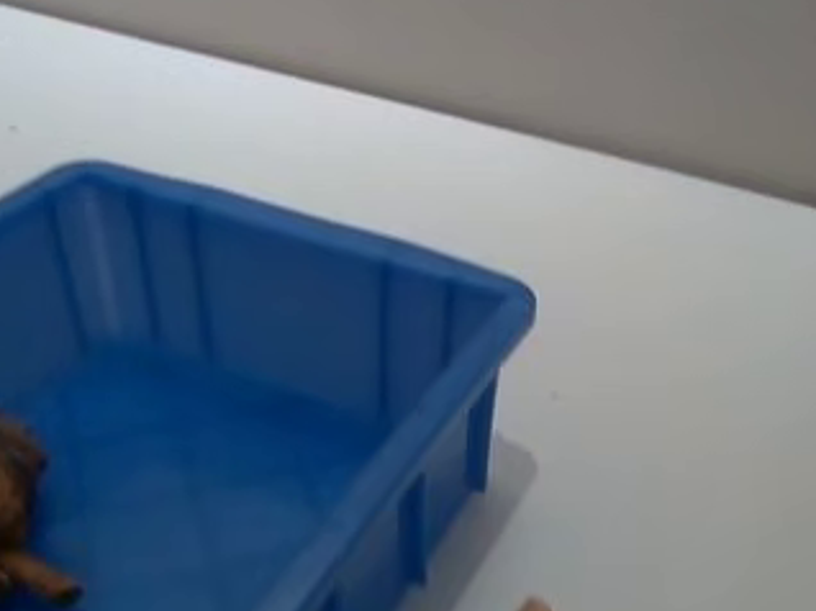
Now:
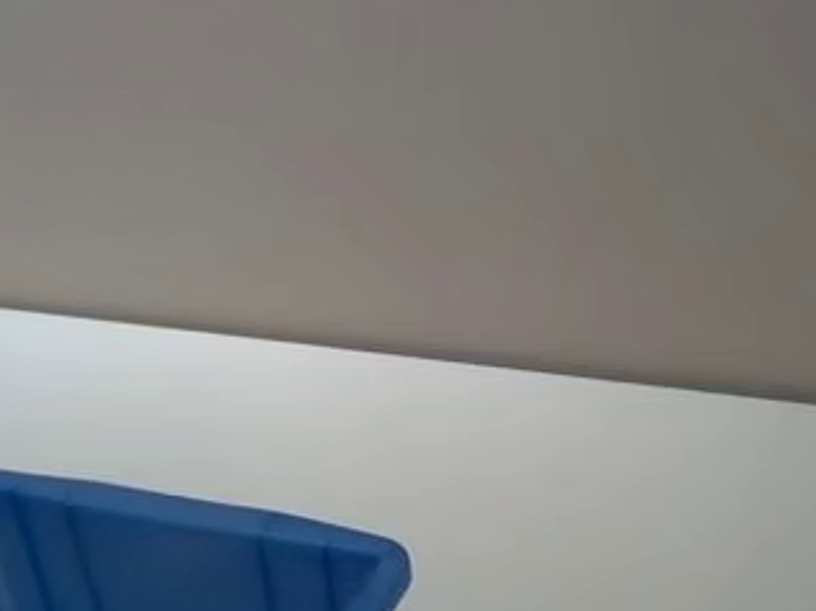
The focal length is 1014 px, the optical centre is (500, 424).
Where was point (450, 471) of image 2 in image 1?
[547, 245]
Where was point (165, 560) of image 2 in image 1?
[281, 277]
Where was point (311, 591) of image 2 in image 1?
[428, 326]
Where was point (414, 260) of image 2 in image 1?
[530, 25]
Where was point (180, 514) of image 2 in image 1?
[304, 231]
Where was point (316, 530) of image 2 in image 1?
[443, 263]
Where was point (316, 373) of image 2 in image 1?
[414, 132]
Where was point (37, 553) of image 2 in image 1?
[149, 255]
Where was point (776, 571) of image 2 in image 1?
out of view
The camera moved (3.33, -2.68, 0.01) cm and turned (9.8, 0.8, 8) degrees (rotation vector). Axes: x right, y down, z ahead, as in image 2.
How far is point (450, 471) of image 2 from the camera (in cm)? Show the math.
Match in image 1: (547, 245)
Lens distortion: small
Without the rotation = (547, 245) rotated by (-9.8, -0.8, -8) degrees = (519, 416)
Shift in x = 519 - 450 = 69 px
Pixels from centre = 519 - 500 = 19 px
Depth = (focal length * move right - pixels from centre * move ahead) / shift = (1014 * 3.33 - 19 * 0.01) / 69 = (3376.62 - 0.19) / 69 = 3376.43 / 69 = 48.9 cm
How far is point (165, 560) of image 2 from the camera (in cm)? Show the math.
Match in image 1: (281, 277)
Lens distortion: small
Without the rotation = (281, 277) rotated by (-9.8, -0.8, -8) degrees = (262, 483)
Shift in x = 262 - 165 = 97 px
Pixels from centre = 262 - 500 = -238 px
Depth = (focal length * move right - pixels from centre * move ahead) / shift = (1014 * 3.33 - (-238) * 0.01) / 97 = (3376.62 - (-2.38)) / 97 = 3379 / 97 = 34.8 cm
